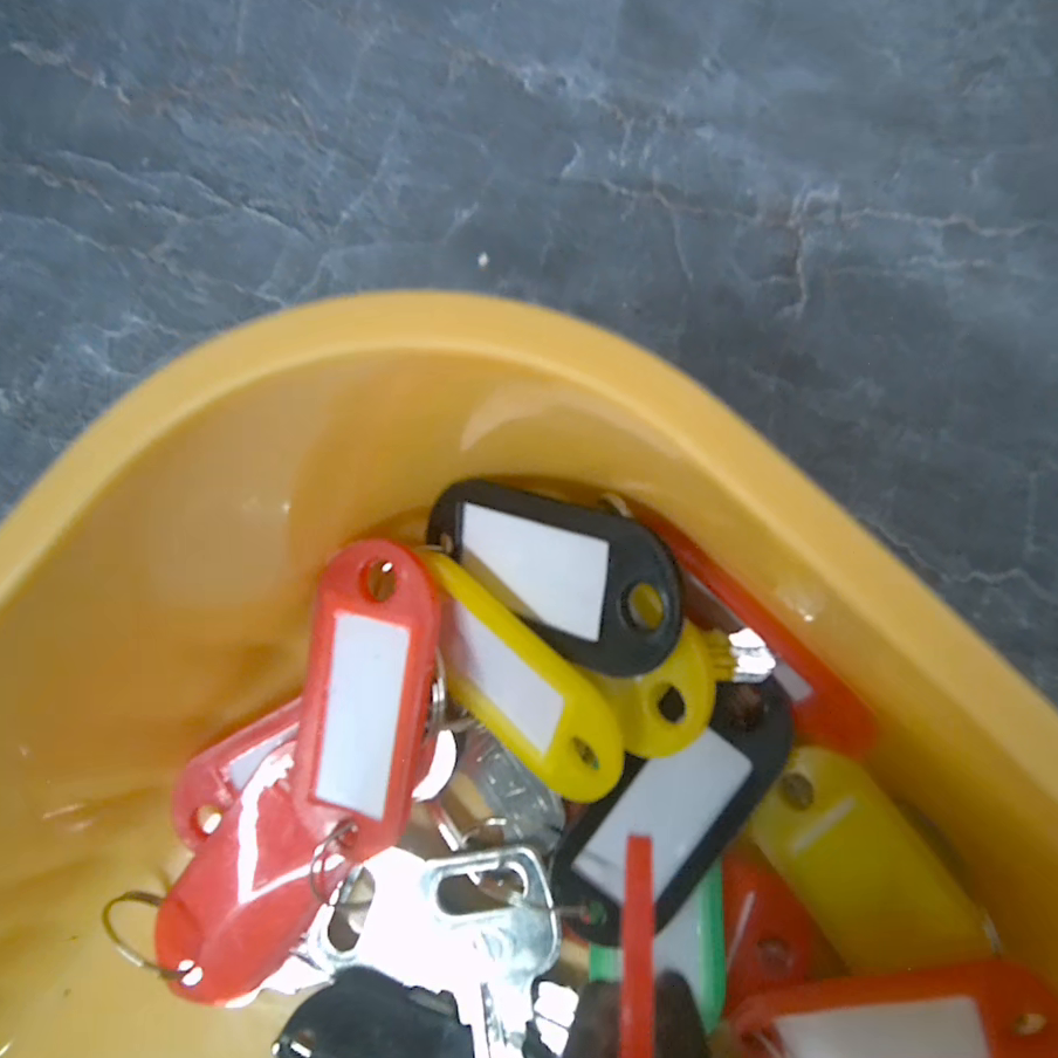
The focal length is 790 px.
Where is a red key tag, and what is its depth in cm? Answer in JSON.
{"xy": [377, 620], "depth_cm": 12.4}
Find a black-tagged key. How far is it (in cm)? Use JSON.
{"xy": [572, 567], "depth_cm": 11.7}
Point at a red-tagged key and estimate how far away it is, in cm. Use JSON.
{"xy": [962, 1030], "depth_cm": 11.4}
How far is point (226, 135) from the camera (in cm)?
15.2
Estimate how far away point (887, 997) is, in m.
0.116
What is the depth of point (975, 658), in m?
0.072
